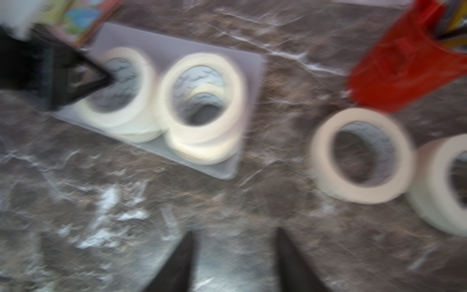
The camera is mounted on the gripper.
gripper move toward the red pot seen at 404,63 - Right 184 mm, then up 84 mm, then forward 133 mm.
